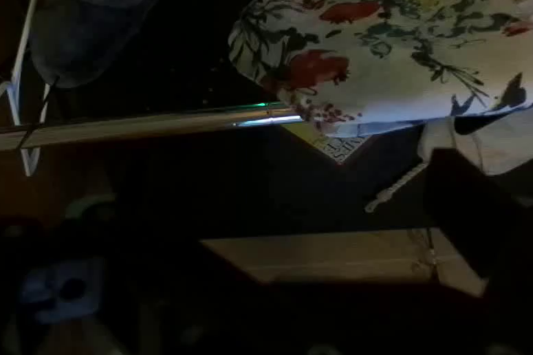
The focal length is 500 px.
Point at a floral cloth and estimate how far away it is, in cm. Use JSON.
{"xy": [388, 43], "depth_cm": 40.1}
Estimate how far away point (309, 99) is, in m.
0.37
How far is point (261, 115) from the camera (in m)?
0.39
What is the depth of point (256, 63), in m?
0.48
